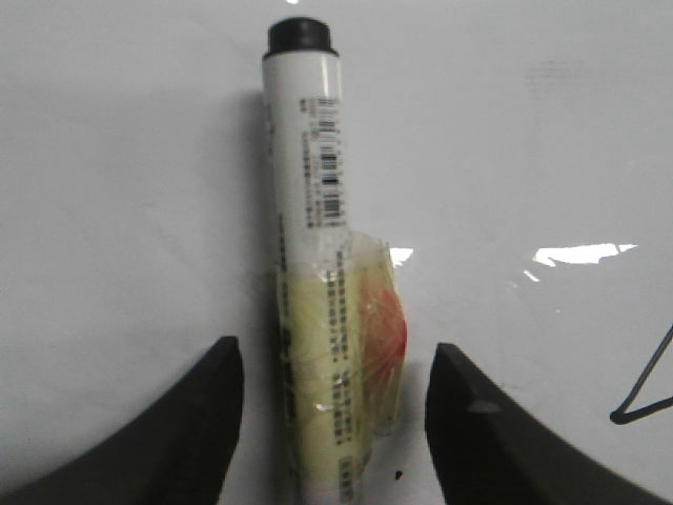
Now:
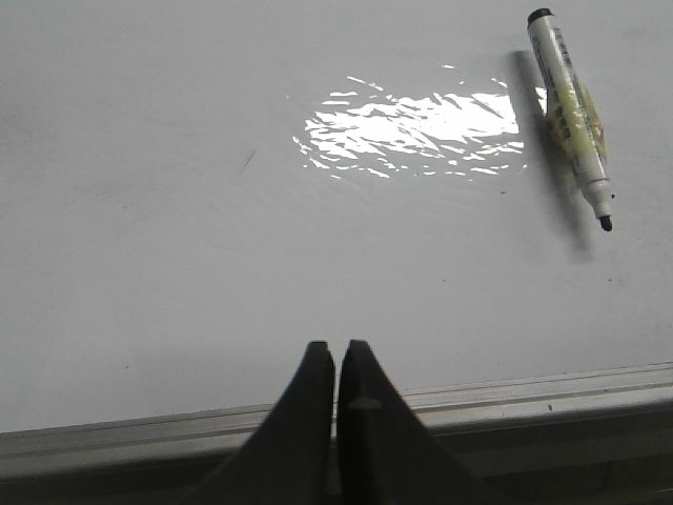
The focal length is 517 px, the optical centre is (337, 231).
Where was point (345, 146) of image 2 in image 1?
out of view
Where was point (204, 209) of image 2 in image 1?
out of view
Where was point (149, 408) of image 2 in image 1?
out of view
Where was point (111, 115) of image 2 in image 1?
out of view
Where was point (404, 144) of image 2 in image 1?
out of view
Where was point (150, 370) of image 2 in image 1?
out of view
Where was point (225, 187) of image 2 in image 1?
out of view
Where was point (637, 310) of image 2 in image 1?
out of view
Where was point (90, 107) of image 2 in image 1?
out of view
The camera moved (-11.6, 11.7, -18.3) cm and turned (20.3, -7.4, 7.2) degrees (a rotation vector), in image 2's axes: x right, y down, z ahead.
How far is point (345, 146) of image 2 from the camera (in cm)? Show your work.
In image 1: out of view, so can't triangulate
Depth by eye ≈ 30.0 cm
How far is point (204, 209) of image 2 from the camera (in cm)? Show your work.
In image 1: out of view, so can't triangulate
Depth by eye ≈ 27.5 cm
